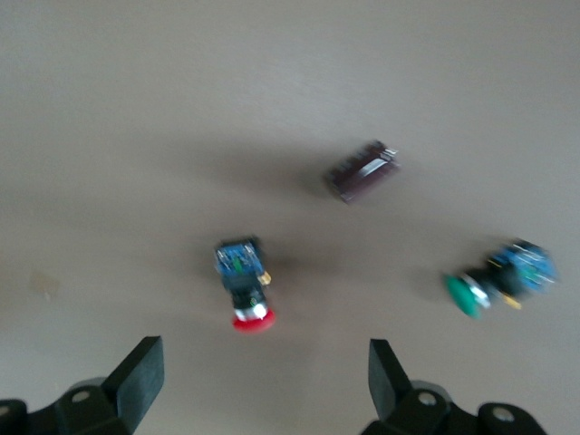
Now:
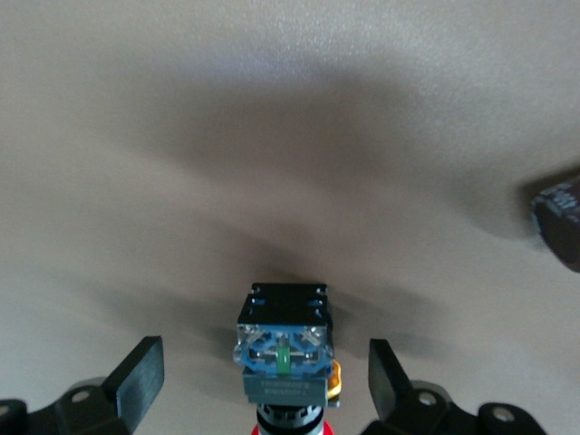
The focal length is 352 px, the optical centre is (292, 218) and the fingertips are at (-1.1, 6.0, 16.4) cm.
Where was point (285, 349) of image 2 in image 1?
[238, 262]
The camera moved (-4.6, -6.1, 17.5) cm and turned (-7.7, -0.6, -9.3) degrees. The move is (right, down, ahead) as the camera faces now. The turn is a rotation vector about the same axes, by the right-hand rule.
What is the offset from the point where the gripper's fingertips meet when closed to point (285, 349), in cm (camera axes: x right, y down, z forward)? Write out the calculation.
Same point in image 1: (238, 262)
Lens distortion: small
Corrected for the turn = (238, 262) rotated by (7.7, 0.6, 9.3) degrees = (240, 206)
Shift in y = 206 - 349 = -143 px
Pixels from centre = 206 - 218 = -12 px
Depth = (focal length * move down - pixels from centre * move ahead) / shift = (352 * (-6.1) - (-12) * 17.5) / (-143) = (-2147.2 - (-210)) / (-143) = -1937.2 / (-143) = 13.5 cm
Right of the camera = (x - centre x) * depth / focal length = (285 - 292) * 13.5 / 352 = -0.3 cm
Down from the camera = (y - centre y) * depth / focal length = (349 - 218) * 13.5 / 352 = 5.0 cm
Offset = (right, down, depth) - fingertips = (-0.3, 5.0, 13.5) - (-1.1, 6.0, 16.4) = (0.8, -1.0, -2.9) cm
Between the fingers? maybe
